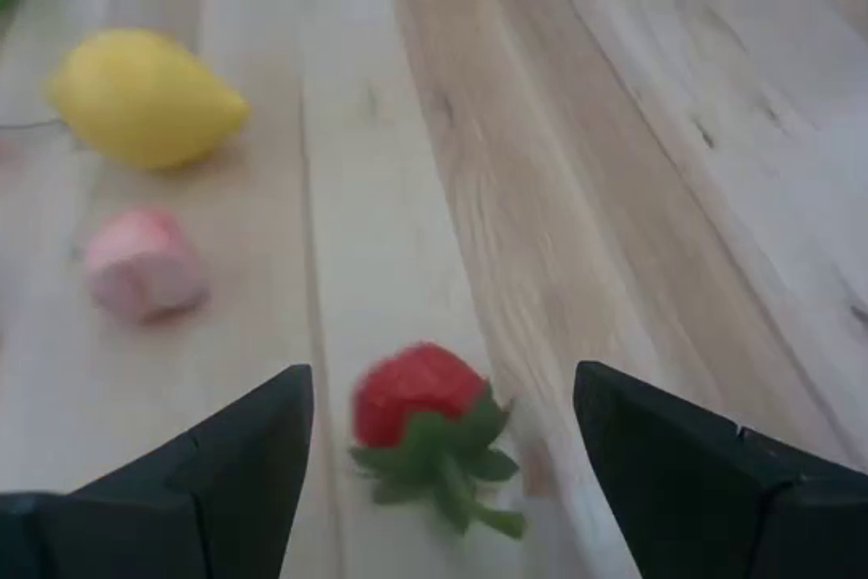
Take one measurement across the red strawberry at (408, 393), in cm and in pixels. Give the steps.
Physical size ≈ 2.6 cm
Edges: (354, 417), (469, 366)
Size in pixels = √((469 - 354)² + (417 - 366)²) = 126 px
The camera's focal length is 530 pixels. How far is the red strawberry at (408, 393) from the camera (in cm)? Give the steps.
Distance = focal length × physical size / size in pixels = 530 × 2.6 / 126 = 10.9 cm
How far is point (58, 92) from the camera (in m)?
0.16
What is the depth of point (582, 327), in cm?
14.3
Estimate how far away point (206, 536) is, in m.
0.06
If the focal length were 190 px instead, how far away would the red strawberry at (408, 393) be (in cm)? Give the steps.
Distance = focal length × physical size / size in pixels = 190 × 2.6 / 126 = 3.9 cm
